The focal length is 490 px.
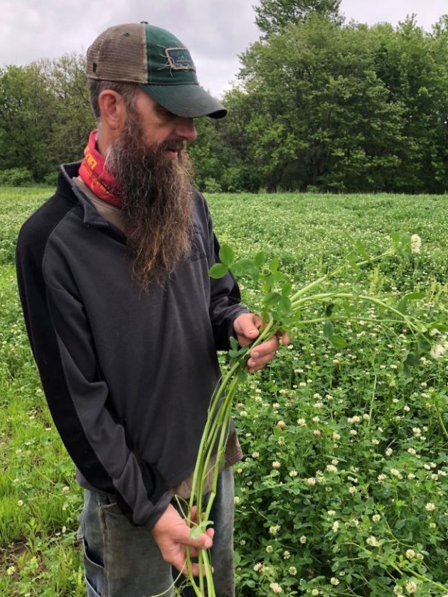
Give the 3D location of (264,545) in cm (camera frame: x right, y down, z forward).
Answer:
(20, 120, 234)

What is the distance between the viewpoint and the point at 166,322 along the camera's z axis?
1.63 meters

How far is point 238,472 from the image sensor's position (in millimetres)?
2716

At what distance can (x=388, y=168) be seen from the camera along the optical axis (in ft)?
131

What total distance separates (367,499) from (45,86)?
53726 millimetres

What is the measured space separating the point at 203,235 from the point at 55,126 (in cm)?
4942

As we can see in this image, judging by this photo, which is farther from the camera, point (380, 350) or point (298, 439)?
point (380, 350)

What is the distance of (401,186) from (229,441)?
4207cm

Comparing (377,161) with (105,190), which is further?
(377,161)

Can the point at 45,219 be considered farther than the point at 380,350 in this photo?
No

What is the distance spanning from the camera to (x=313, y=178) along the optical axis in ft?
135

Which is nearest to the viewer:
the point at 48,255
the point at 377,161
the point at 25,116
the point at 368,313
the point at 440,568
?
the point at 48,255

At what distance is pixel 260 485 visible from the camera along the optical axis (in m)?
2.55

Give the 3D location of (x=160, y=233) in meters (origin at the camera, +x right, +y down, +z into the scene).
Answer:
(-0.21, -0.21, 1.61)

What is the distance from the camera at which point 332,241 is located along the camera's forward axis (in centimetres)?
943

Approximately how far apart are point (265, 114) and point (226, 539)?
145 ft

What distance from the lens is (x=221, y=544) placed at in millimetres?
1923

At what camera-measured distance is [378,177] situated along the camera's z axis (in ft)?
131

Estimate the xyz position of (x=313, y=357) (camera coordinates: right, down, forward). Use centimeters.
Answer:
(73, 49, 400)

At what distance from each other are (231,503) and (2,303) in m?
5.51

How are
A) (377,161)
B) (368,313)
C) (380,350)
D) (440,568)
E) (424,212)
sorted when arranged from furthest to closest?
(377,161) > (424,212) > (368,313) > (380,350) > (440,568)

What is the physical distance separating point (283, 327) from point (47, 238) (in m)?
0.76

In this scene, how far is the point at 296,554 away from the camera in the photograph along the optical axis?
2.23 meters
